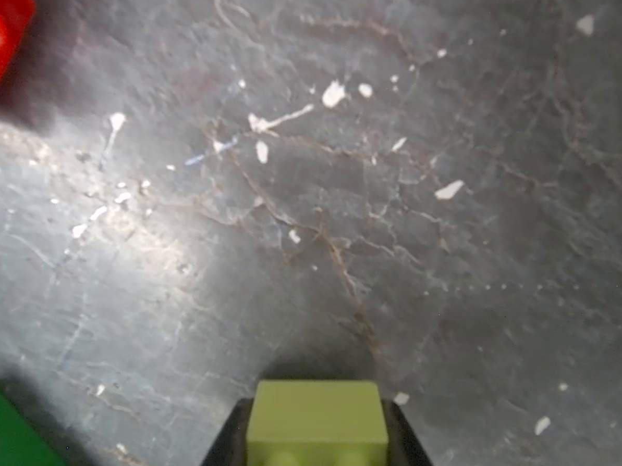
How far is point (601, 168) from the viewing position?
8.7 centimetres

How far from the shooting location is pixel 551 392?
11.1cm

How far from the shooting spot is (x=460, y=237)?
9.1 cm

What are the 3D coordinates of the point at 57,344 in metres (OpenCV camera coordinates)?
(-0.067, 0.027, 0.096)

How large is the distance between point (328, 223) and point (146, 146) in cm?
4.5

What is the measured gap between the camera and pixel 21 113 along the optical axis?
7.7 centimetres

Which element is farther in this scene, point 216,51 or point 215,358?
point 215,358

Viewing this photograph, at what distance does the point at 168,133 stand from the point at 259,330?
0.052 m

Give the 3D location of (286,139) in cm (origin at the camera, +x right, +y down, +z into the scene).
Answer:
(-0.6, -2.0, 8.1)

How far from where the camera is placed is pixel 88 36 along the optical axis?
2.84 inches

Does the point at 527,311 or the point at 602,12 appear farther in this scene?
the point at 527,311

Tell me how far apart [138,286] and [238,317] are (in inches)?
1.03

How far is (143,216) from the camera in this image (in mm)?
85

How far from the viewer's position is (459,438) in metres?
0.115

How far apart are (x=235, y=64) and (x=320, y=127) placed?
0.073 feet

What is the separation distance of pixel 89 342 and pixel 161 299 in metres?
0.023

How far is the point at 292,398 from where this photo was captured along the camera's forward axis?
0.089 m

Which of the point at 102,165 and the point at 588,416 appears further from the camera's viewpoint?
the point at 588,416

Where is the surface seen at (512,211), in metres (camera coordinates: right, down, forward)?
(0.053, -0.005, 0.089)

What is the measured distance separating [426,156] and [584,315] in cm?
6.9

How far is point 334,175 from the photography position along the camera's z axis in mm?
84
